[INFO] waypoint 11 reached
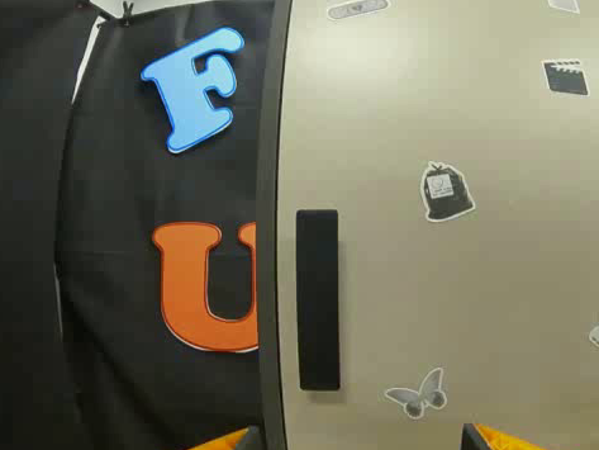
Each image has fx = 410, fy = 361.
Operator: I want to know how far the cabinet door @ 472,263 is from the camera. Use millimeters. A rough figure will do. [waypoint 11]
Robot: 282
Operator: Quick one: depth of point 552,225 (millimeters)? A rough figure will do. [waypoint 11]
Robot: 275
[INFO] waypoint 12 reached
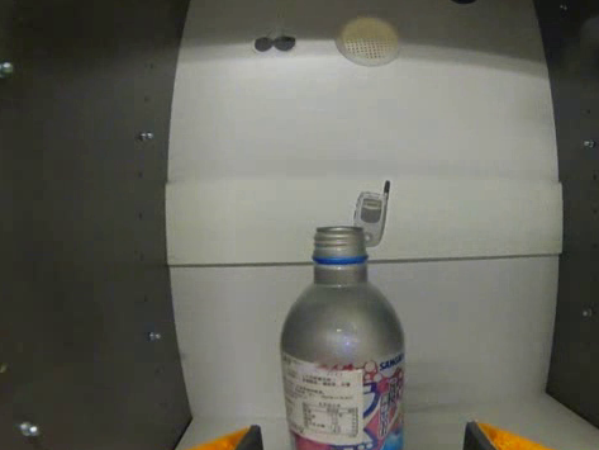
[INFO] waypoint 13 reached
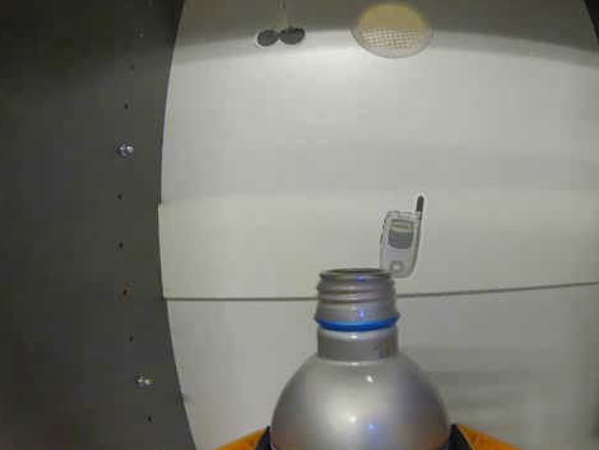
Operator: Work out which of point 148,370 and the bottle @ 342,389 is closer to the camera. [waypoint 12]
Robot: bottle @ 342,389
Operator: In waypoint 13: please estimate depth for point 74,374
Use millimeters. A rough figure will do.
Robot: 164
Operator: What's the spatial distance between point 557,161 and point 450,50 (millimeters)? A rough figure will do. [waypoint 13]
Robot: 122
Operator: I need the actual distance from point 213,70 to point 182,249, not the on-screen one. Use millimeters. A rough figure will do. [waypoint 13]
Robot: 149
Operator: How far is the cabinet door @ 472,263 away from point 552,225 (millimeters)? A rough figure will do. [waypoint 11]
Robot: 78
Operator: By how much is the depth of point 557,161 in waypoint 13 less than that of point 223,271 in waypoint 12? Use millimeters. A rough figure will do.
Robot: 80
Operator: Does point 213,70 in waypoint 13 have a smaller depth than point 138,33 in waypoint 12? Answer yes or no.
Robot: no
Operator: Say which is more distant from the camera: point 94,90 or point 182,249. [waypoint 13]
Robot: point 182,249
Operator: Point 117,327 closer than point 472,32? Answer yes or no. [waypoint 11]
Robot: no
